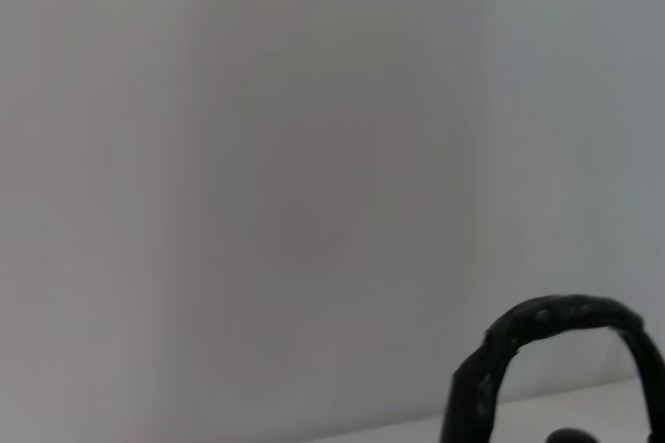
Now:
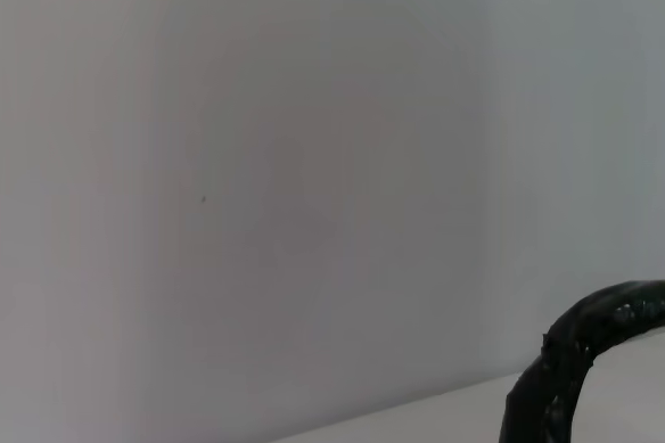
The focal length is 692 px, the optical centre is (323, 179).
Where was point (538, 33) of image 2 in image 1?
[525, 94]
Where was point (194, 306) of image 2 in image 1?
[207, 319]
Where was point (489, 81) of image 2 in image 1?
[479, 134]
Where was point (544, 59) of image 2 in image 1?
[531, 117]
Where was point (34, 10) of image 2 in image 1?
[91, 57]
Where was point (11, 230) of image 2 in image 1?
[58, 241]
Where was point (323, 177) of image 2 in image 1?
[327, 211]
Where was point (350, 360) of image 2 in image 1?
[343, 379]
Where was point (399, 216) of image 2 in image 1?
[393, 250]
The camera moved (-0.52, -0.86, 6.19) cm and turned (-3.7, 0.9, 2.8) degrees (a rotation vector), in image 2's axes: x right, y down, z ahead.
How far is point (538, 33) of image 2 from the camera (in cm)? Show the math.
In image 1: (525, 94)
Lens distortion: small
Without the rotation = (525, 94) rotated by (3.7, -0.9, -2.8) degrees = (510, 39)
Disparity in x = 510 - 538 = -28 px
Pixels from centre = 510 - 323 = 187 px
Depth = (focal length · move right - pixels from centre · move ahead) / disparity = (692 · (-0.52) - 187 · 6.19) / (-28) = (-359.84 - 1157.53) / (-28) = -1517.37 / (-28) = 54.2 cm
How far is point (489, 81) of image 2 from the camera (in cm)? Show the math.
In image 1: (479, 134)
Lens distortion: small
Without the rotation = (479, 134) rotated by (3.7, -0.9, -2.8) degrees = (465, 82)
Disparity in x = 465 - 489 = -24 px
Pixels from centre = 465 - 323 = 142 px
Depth = (focal length · move right - pixels from centre · move ahead) / disparity = (692 · (-0.52) - 142 · 6.19) / (-24) = (-359.84 - 878.98) / (-24) = -1238.82 / (-24) = 51.6 cm
